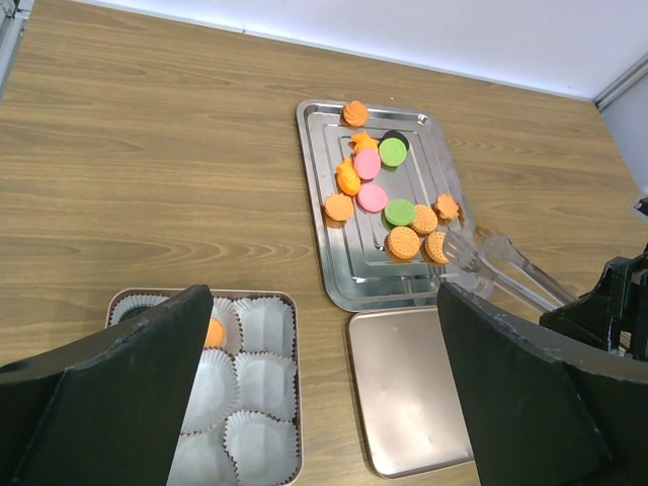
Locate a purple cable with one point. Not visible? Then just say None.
None

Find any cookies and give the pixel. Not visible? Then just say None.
(372,196)

